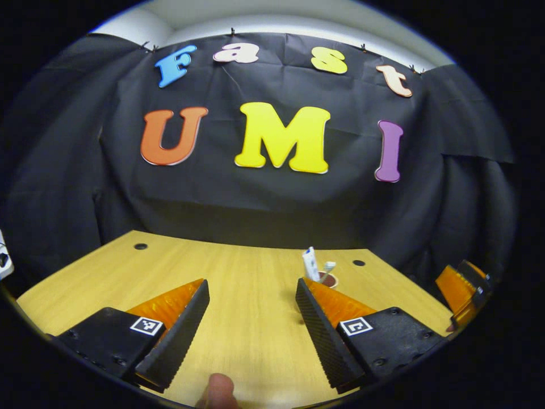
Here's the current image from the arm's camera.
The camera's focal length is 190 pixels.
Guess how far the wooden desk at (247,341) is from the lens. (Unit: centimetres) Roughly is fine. 28 centimetres
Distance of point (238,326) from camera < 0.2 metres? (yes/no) No
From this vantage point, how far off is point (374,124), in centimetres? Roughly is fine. 65 centimetres
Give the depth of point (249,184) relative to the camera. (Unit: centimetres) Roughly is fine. 66 centimetres
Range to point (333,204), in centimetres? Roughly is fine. 71 centimetres
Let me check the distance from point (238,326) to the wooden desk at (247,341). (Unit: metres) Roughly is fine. 0.05 metres
